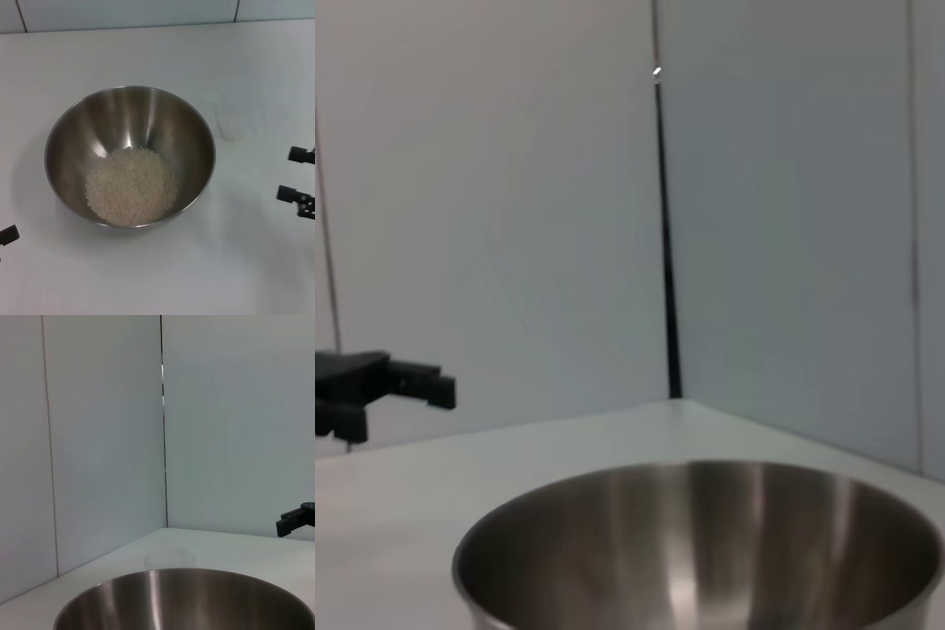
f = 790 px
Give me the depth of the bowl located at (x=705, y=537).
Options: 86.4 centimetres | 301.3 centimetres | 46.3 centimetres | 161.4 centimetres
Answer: 46.3 centimetres
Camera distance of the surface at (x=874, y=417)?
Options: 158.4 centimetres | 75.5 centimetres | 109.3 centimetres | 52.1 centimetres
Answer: 75.5 centimetres
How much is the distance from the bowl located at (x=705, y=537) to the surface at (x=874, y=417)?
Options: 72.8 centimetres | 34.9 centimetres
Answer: 34.9 centimetres
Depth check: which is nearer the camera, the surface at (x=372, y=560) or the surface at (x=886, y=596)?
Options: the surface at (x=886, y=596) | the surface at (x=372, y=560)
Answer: the surface at (x=886, y=596)
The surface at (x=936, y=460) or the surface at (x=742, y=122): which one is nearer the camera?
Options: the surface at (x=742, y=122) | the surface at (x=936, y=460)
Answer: the surface at (x=936, y=460)
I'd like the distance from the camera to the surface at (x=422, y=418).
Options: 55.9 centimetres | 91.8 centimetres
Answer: 91.8 centimetres
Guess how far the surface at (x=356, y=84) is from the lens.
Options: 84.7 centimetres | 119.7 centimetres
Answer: 84.7 centimetres
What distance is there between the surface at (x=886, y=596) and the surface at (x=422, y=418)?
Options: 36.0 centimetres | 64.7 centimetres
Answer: 64.7 centimetres
